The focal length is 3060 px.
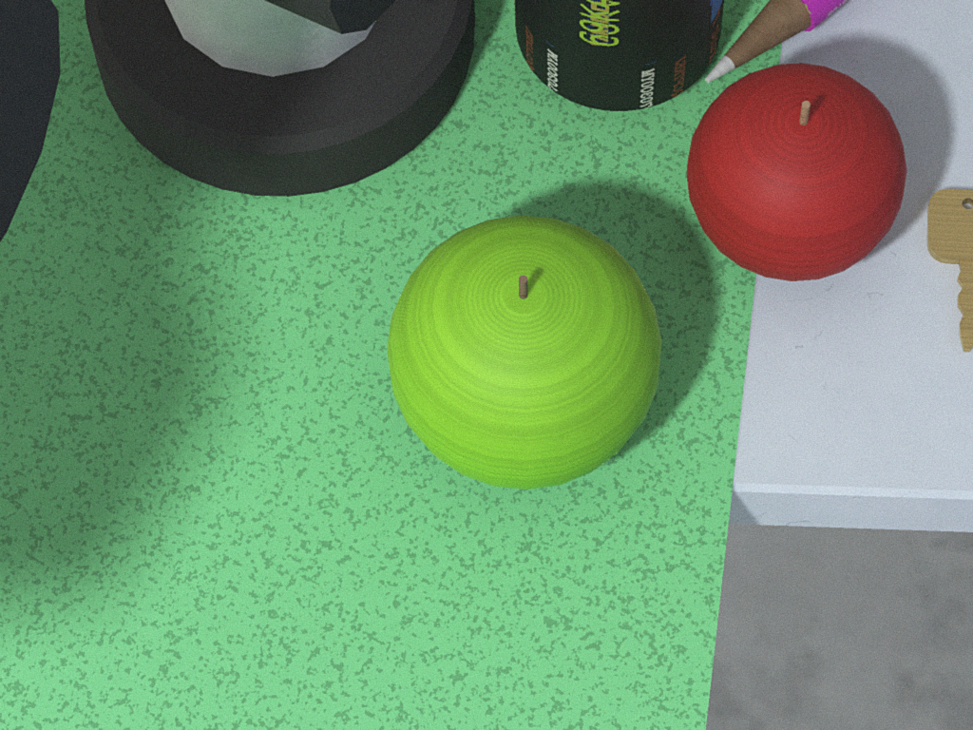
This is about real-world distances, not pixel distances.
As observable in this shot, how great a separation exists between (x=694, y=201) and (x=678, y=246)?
0.104 feet

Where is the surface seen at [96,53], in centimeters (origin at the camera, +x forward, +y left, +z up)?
(95.5, 12.2, 9.7)

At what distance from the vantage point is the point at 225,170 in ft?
3.123

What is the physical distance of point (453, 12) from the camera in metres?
0.954

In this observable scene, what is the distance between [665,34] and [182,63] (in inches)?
5.88

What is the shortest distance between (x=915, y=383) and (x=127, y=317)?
244 mm

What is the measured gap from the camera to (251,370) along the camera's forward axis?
94.1 centimetres

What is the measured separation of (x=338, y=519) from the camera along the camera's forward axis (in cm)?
92.0

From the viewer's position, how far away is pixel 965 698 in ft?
5.763

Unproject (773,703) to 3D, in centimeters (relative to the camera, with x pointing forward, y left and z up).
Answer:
(175.7, -16.5, -19.4)

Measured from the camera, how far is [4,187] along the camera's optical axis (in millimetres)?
711

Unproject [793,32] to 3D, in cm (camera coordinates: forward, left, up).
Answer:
(97.8, -9.8, 10.6)

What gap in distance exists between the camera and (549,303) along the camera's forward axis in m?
0.867

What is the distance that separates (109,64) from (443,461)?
0.168 m

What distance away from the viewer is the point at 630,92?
96.1cm

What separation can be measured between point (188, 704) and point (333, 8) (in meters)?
0.207

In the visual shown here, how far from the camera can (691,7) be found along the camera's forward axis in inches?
36.58

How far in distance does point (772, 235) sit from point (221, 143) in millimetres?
171
